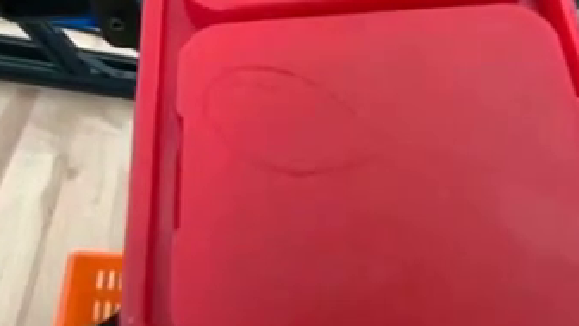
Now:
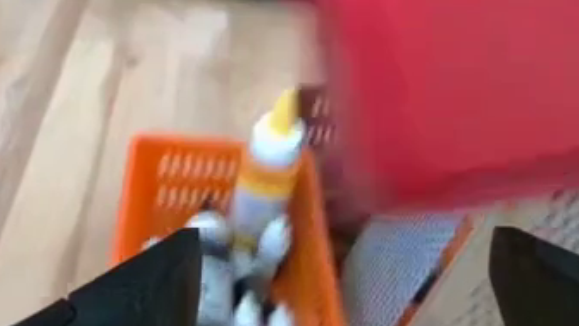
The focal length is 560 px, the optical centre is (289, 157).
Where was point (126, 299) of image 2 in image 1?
on the gripper
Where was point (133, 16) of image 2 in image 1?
[74, 128]
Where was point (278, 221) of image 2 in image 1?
out of view
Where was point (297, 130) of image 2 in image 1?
hidden
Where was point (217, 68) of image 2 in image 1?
hidden
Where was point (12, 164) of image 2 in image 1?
out of view
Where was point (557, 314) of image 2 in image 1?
on the gripper
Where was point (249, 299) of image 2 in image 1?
out of view
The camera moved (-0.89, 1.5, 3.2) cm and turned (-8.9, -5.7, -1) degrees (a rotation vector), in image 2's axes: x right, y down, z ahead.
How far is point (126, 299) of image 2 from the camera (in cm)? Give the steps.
In image 1: it moves with the camera, so can't triangulate
Estimated depth ≈ 7.4 cm
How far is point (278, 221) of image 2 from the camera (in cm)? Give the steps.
In image 1: out of view, so can't triangulate
Estimated depth ≈ 32.5 cm
